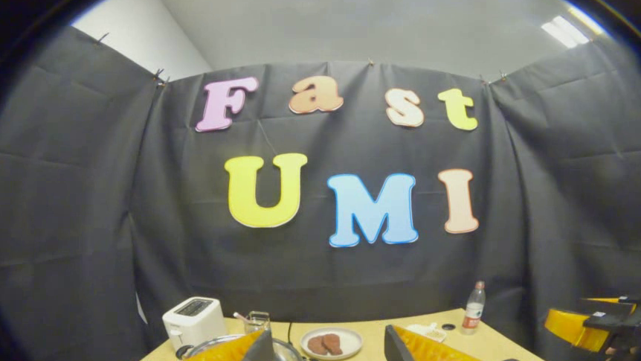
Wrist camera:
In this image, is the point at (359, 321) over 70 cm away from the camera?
yes

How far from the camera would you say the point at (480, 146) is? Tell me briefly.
107.9 cm.

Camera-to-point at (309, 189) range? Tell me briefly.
Estimated at 99.6 cm.

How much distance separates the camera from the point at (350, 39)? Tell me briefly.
About 185.8 cm from the camera.

